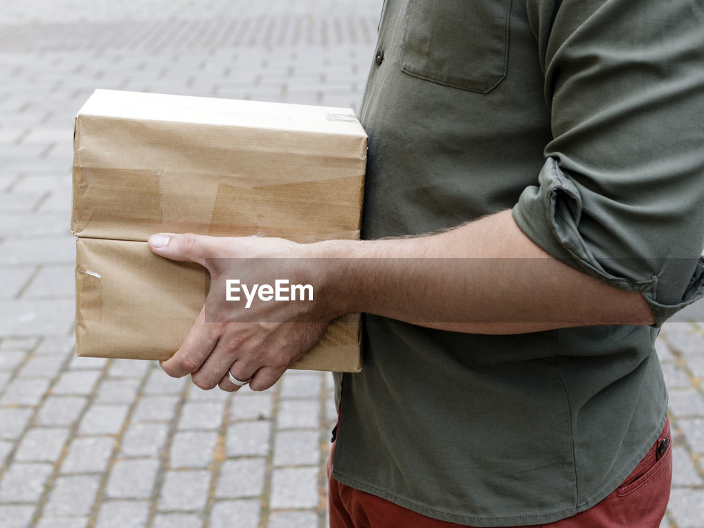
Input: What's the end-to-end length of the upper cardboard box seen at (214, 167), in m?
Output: 0.242 meters or so.
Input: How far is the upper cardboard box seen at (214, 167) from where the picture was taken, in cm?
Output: Its depth is about 109.0 centimeters.
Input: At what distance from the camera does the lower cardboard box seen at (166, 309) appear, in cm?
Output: Depth: 112.0 centimeters.
